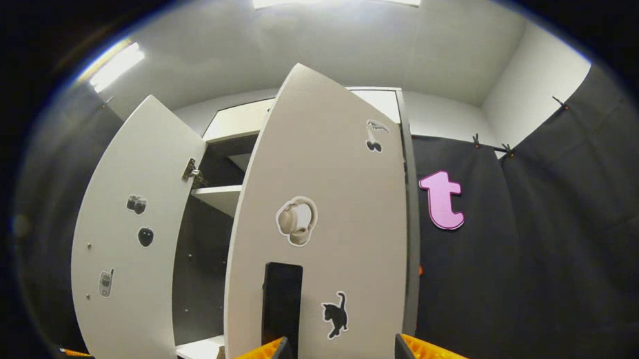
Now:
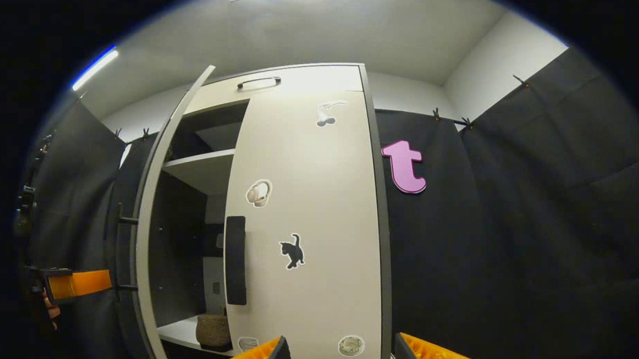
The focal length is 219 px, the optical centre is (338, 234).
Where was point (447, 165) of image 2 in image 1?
[486, 198]
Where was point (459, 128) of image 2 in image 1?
[499, 156]
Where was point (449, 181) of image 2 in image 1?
[487, 216]
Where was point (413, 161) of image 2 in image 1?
[452, 194]
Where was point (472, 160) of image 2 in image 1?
[512, 191]
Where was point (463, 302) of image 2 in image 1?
[491, 343]
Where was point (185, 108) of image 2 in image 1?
[214, 131]
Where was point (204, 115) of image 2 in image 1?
[235, 141]
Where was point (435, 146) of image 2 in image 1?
[475, 176]
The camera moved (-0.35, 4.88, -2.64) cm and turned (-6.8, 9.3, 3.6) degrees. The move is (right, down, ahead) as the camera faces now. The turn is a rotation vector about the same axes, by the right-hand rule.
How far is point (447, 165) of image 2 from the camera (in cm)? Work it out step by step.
Same point in image 1: (486, 198)
Lens distortion: too large to triangulate
Estimated depth ≈ 88.8 cm
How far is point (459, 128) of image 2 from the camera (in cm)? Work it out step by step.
Same point in image 1: (499, 156)
Lens distortion: too large to triangulate
Estimated depth ≈ 97.3 cm
